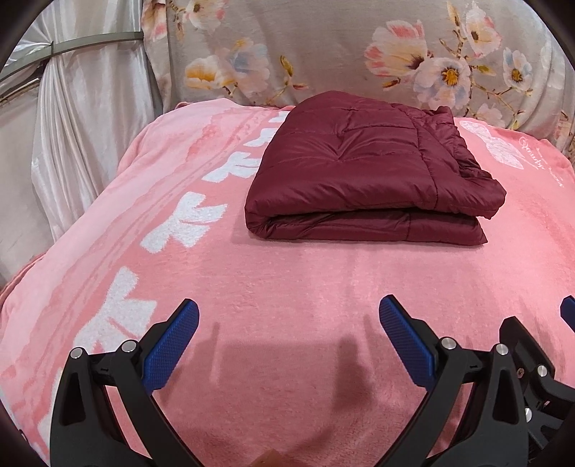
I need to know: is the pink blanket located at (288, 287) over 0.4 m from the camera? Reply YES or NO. NO
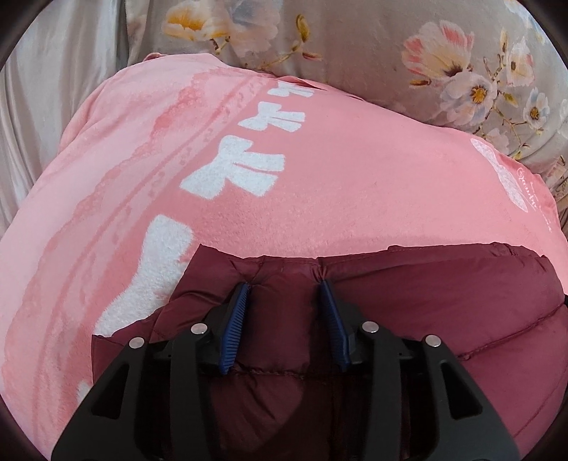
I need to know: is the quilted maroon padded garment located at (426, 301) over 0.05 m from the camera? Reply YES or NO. YES
